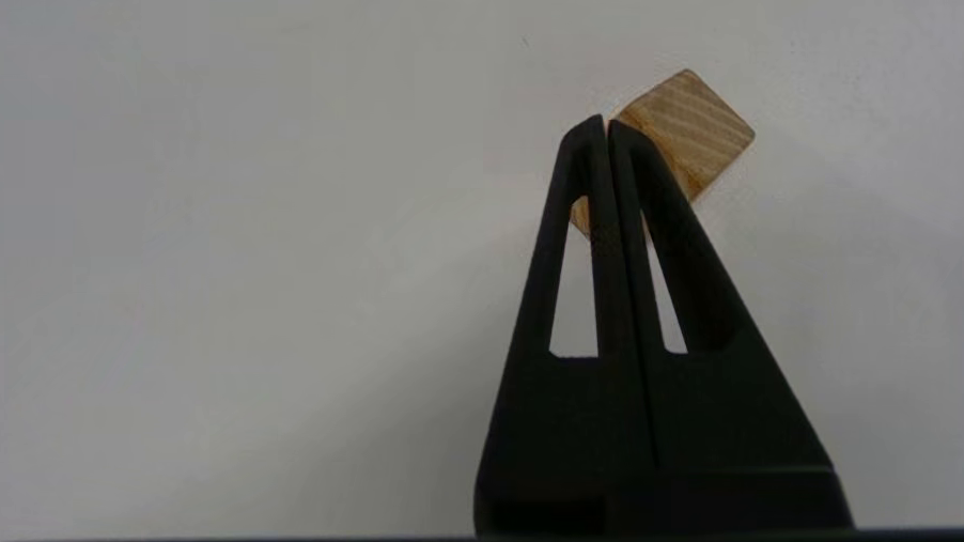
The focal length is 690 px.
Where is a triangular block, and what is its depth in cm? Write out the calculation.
Pixel: (689, 128)
Edge pixels: (647, 91), (725, 169)
Span in the image = √((725 - 647)² + (169 - 91)²) = 110 px
Physical span ≈ 2.8 cm
Depth = focal length × physical span / span in the image = 690 × 2.8 / 110 = 17.6 cm
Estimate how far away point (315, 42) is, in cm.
18.4
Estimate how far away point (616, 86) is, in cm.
17.8
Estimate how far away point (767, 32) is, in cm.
17.9
